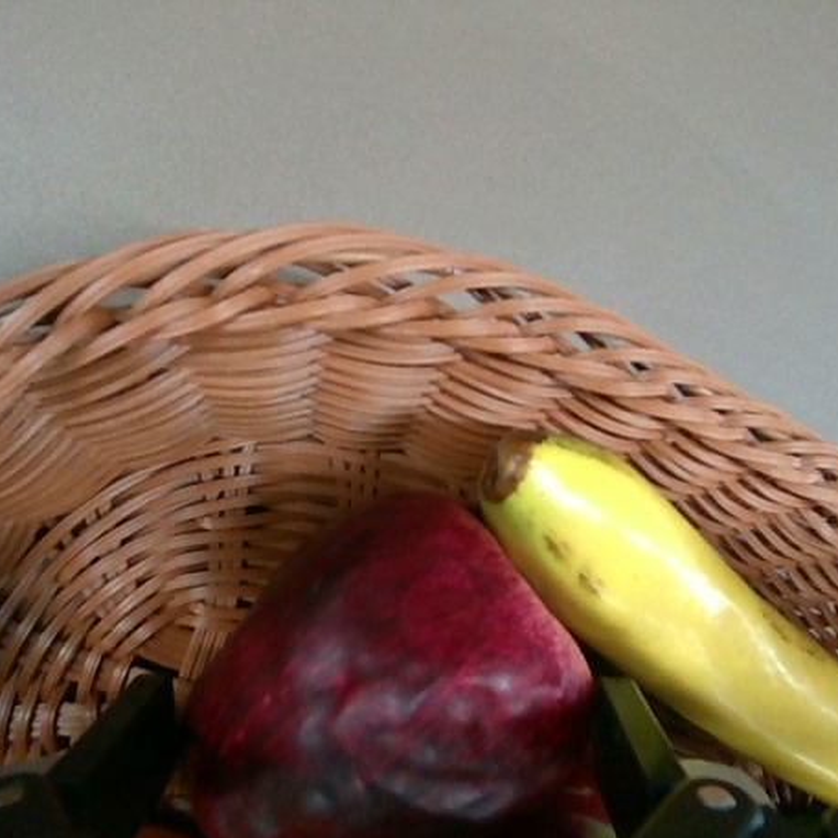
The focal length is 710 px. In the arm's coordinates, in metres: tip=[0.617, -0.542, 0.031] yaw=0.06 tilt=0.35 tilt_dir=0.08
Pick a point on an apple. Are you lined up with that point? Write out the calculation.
Apple: at (390, 682)
Where the gripper would land: (385, 718)
Error right in the image: about -0.010 m
Error up in the image: about 0.025 m
Image right, in the arm's axes = (cos(yaw), sin(yaw)) = (cos(0.06), sin(0.06)) = (0.998, 0.060)
Image up, in the arm's axes = (-sin(yaw), cos(yaw)) = (-0.060, 0.998)
Move = error right * image right + error up * image up = -0.010 * (0.998, 0.060) + 0.025 * (-0.060, 0.998) = (-0.011, 0.024) m
Goal = tip + move = (0.617, -0.542) + (-0.011, 0.024) = (0.606, -0.518) m
Distance to move = sqrt((-0.011)^2 + 0.024^2) = 0.026 m
Lined up (within 0.02 m)? 0.026 >= 0.02, so no
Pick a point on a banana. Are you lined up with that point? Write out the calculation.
Banana: at (664, 627)
Where the gripper would land: (385, 718)
Error right in the image: about 0.051 m
Error up in the image: about 0.025 m
Image right, in the arm's axes = (cos(yaw), sin(yaw)) = (cos(0.06), sin(0.06)) = (0.998, 0.060)
Image up, in the arm's axes = (-sin(yaw), cos(yaw)) = (-0.060, 0.998)
Move = error right * image right + error up * image up = 0.051 * (0.998, 0.060) + 0.025 * (-0.060, 0.998) = (0.049, 0.028) m
Goal = tip + move = (0.617, -0.542) + (0.049, 0.028) = (0.666, -0.514) m
Distance to move = sqrt(0.049^2 + 0.028^2) = 0.056 m
Lined up (within 0.02 m)? 0.056 >= 0.02, so no
